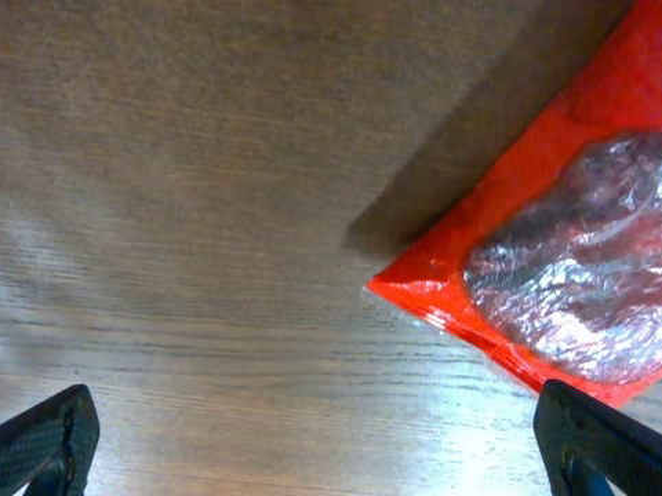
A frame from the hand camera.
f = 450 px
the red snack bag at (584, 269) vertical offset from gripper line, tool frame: 0.6cm up
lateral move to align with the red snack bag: 8.3cm right
